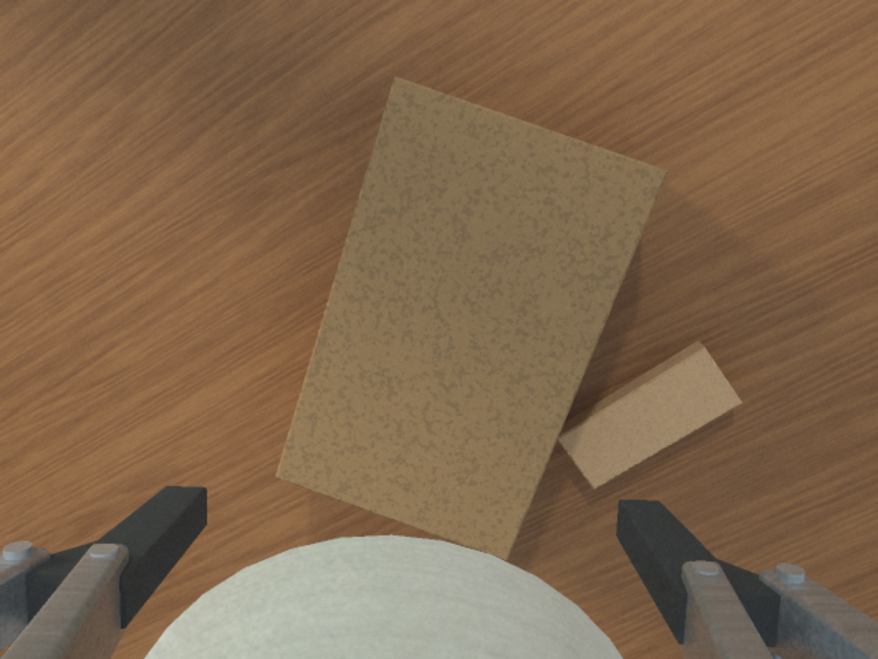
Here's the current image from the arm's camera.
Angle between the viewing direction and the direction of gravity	16 degrees
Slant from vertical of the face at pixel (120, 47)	90 degrees
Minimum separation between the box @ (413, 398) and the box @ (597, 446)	0.7 cm
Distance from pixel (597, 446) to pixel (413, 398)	8.6 cm
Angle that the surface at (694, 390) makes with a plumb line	90 degrees
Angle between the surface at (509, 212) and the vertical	90 degrees
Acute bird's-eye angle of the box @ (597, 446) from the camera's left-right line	36 degrees
